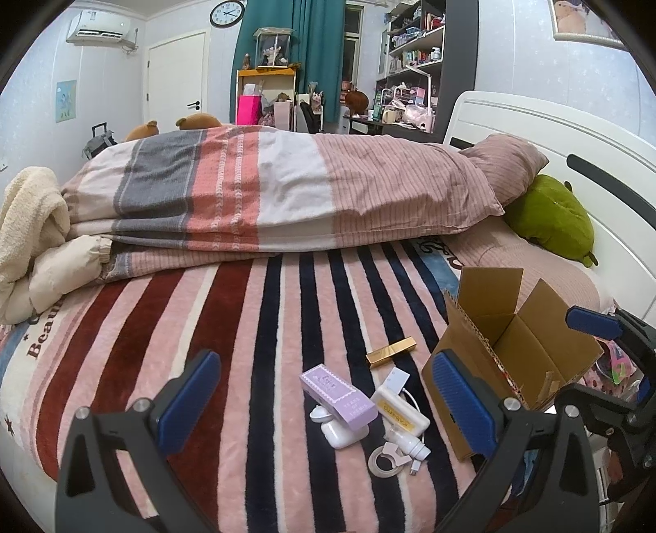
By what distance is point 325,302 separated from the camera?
462 millimetres

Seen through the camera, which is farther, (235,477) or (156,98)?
(156,98)

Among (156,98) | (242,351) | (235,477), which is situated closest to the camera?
(235,477)

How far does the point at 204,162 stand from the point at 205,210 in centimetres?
14.8

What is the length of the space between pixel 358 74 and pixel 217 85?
163.9 cm

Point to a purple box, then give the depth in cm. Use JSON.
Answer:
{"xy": [337, 395], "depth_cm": 25.7}

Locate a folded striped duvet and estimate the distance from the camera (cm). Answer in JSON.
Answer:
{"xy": [266, 197], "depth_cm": 52.2}

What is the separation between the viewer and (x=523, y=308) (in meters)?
0.29

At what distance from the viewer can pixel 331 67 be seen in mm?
2030

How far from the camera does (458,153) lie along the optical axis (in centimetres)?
55.5

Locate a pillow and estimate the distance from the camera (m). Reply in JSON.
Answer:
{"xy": [504, 165], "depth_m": 0.501}

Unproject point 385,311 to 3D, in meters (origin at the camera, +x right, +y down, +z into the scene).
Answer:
(0.107, 0.064, 0.450)

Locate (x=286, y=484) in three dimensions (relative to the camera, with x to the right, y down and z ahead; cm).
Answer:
(-4.5, 23.0, 20.6)

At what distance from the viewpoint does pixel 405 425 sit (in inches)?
10.36

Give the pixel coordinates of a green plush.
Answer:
(549,216)

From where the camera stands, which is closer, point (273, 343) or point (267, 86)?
point (273, 343)

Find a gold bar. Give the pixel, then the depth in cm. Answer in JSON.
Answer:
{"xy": [391, 351], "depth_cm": 36.2}

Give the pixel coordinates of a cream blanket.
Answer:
(29, 212)

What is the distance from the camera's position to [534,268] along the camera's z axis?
1.499 ft

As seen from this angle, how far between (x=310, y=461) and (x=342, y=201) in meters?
0.48

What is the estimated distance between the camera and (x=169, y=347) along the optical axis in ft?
1.09

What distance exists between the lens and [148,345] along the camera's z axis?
324mm

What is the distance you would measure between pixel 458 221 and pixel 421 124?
46.86 inches
